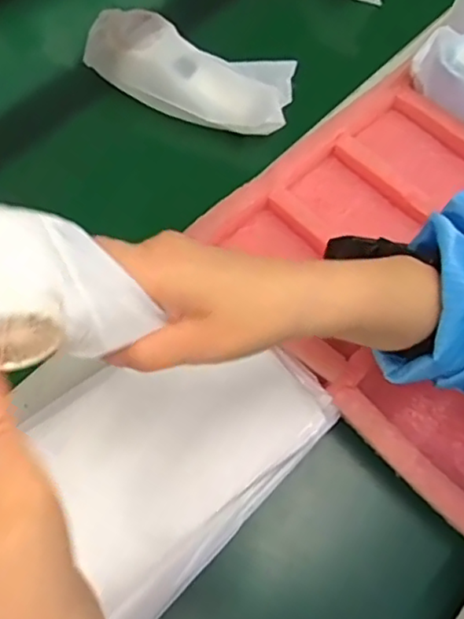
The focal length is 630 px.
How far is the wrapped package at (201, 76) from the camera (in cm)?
58.6
